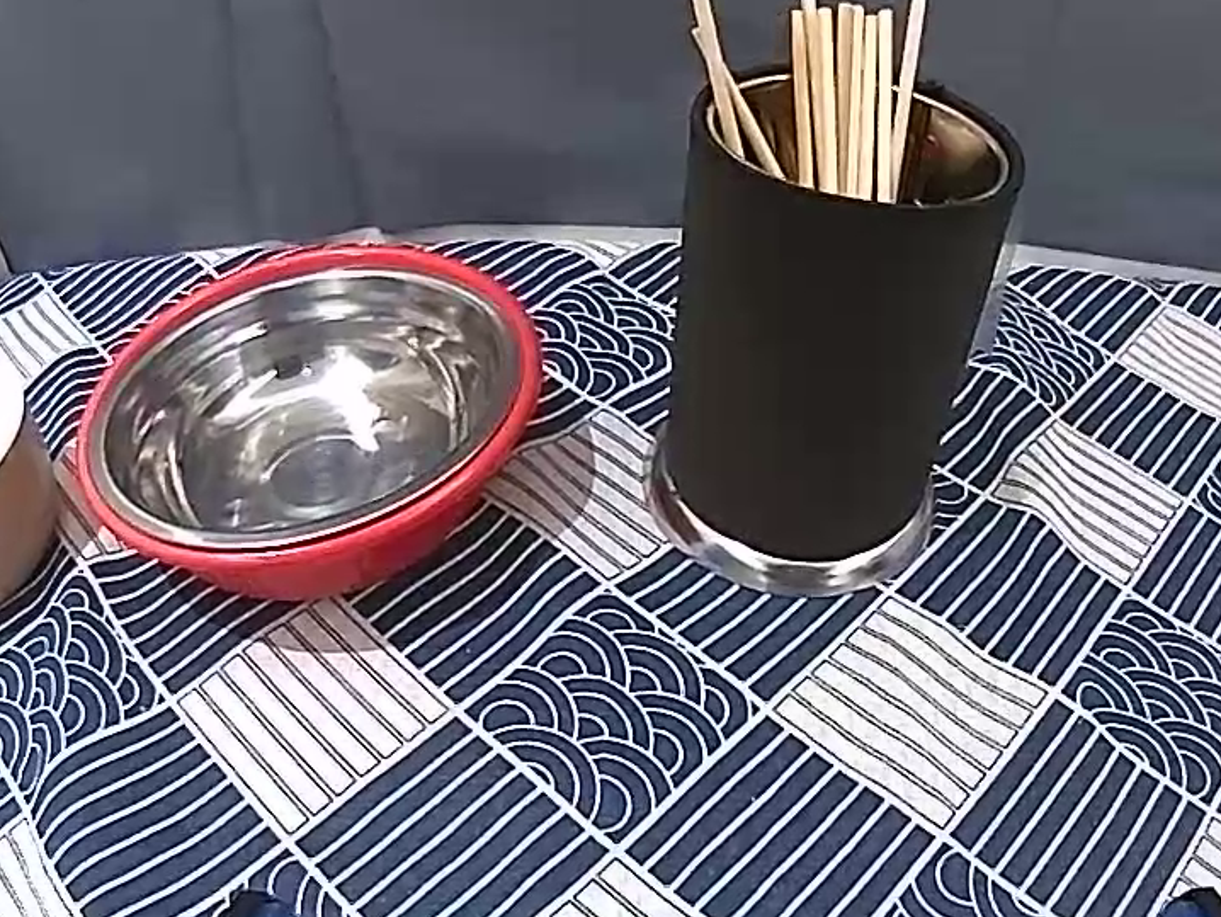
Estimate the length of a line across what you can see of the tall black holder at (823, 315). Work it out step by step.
Real size ≈ 9.9 cm
Opposite edges: (675, 320), (967, 353)
Size in the image = √((967 − 675)² + (353 − 320)²) = 294 px
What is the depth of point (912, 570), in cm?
41.1
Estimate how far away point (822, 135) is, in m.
0.339
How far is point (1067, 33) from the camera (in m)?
0.448
